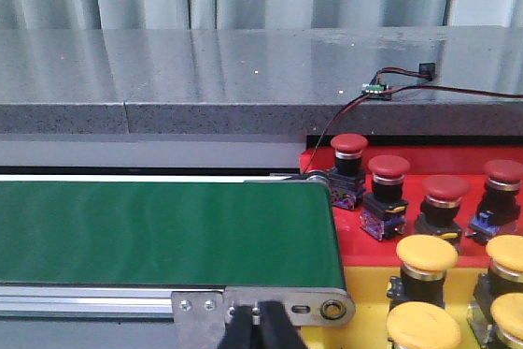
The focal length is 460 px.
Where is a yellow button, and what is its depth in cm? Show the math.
Location: (420, 327)
Endpoints: (388, 329), (459, 329)
Apparent size = 459 - 388 = 71 px
True size ≈ 3.7 cm
Distance = focal length * true size / apparent size = 460 * 3.7 / 71 = 24.0 cm
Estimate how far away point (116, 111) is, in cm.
57.0
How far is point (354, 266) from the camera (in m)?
0.37
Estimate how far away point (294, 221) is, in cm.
35.8
